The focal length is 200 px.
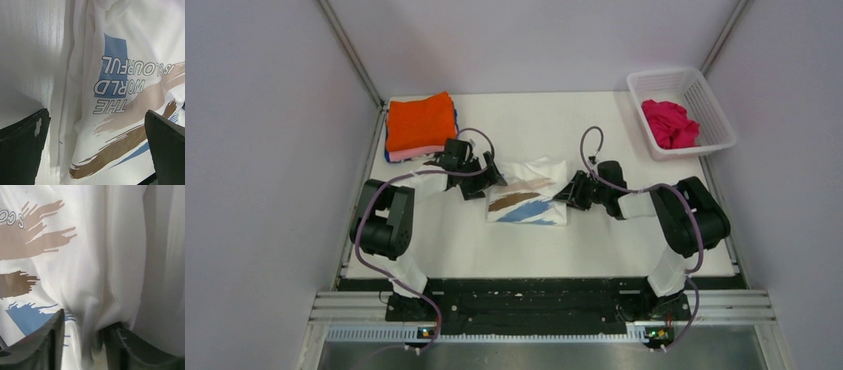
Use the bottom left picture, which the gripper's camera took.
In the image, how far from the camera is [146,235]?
108 mm

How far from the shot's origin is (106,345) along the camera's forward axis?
128mm

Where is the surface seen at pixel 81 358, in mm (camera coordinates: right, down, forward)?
(-7, 54, 133)

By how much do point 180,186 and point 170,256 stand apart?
0.032 meters

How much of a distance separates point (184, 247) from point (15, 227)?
15.1 centimetres

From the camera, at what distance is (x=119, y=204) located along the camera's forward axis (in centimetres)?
10.2

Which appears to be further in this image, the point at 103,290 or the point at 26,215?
the point at 26,215

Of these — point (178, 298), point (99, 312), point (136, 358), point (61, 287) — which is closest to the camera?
point (136, 358)

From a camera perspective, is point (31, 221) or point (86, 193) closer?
point (86, 193)

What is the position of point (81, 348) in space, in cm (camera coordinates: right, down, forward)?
(-0.7, 4.7, 13.3)

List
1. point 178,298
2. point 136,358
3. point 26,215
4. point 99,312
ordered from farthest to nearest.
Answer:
1. point 26,215
2. point 99,312
3. point 178,298
4. point 136,358

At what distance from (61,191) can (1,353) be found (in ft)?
0.342

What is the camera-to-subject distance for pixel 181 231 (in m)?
0.094

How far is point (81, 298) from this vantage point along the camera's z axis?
128 millimetres

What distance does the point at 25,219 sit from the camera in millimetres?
173

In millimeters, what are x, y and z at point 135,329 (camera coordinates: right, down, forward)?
(28, 34, 130)

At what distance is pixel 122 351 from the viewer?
0.077 metres

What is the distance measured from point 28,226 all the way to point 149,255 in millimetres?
108

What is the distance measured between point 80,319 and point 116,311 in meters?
0.031

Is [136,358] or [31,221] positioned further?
[31,221]

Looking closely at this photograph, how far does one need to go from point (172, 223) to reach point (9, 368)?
0.090 metres

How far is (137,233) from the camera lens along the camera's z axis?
106 millimetres

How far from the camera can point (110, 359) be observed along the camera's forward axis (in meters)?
0.107
